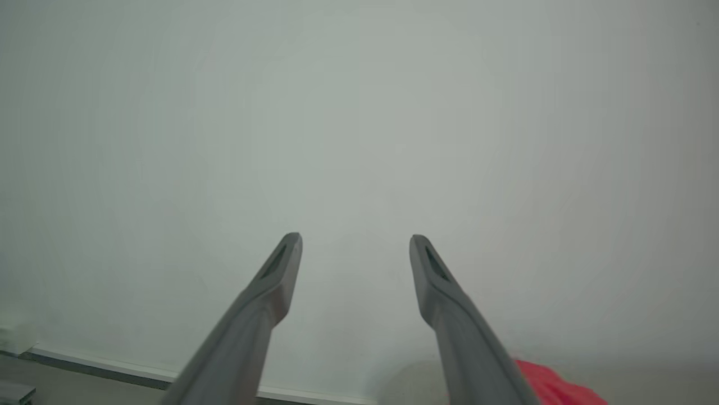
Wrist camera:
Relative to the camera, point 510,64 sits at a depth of 0.42 metres.
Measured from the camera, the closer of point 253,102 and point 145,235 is point 253,102.
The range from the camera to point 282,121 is 0.50 metres.
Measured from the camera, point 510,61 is 0.41 metres away.
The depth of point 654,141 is 0.41 metres.
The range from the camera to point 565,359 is 0.56 metres.
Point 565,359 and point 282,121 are 0.75 metres apart.
